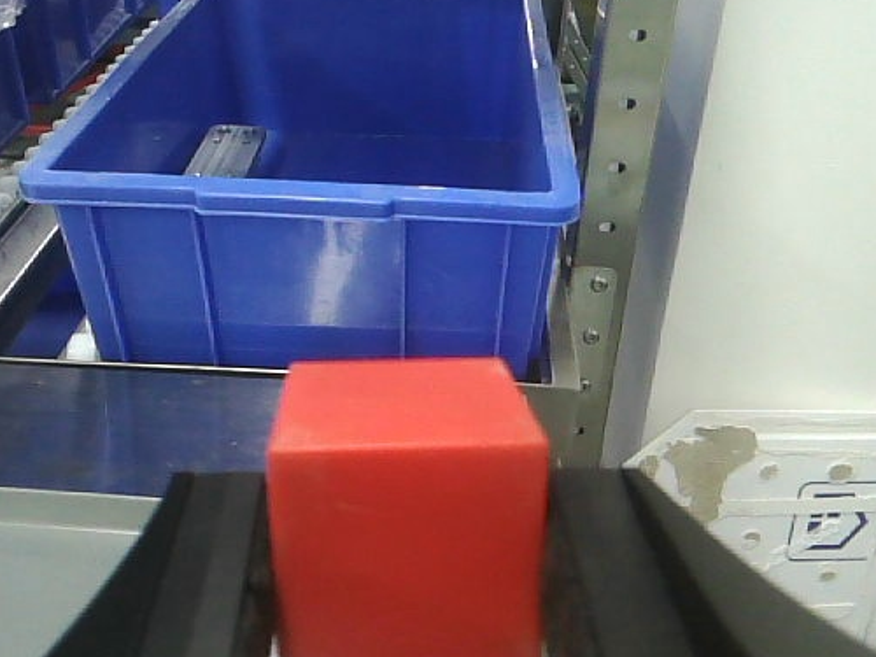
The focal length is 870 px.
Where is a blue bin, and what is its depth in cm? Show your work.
Location: (309, 202)
Edge pixels: (29, 163), (578, 184)
Span in pixels = sqrt((578 - 29)^2 + (184 - 163)^2) = 549 px
Real span: about 34.4 cm
Distance = focal length * real span / span in pixels = 870 * 34.4 / 549 = 54.5 cm
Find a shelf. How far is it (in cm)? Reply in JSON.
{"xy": [617, 167], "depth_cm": 66.7}
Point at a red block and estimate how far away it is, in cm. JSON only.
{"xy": [409, 515], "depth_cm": 10.1}
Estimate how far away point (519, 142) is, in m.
0.811
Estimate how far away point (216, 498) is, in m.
0.105
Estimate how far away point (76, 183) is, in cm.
53.4
